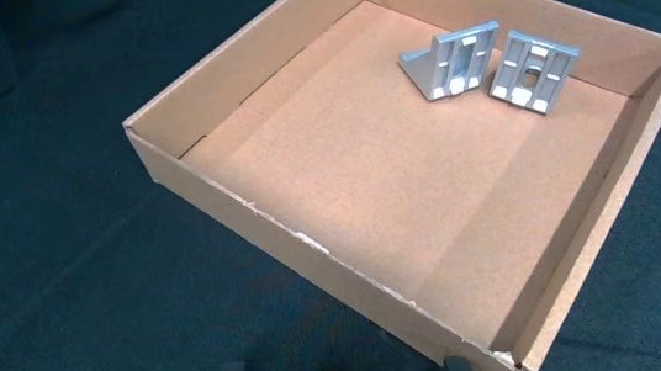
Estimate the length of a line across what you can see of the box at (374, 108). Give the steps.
True size ≈ 19.9 cm
Edges: (232, 36), (608, 228)
Size in pixels = √((608 − 232)² + (228 − 36)²) = 422 px
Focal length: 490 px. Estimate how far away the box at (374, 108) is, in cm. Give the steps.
Depth = focal length × true size ÷ size in pixels = 490 × 19.9 ÷ 422 = 23.1 cm
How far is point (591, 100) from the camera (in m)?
0.274
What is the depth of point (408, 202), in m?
0.241
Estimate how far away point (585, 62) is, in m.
0.276
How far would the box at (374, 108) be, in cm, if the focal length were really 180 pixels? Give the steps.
Depth = focal length × true size ÷ size in pixels = 180 × 19.9 ÷ 422 = 8.5 cm
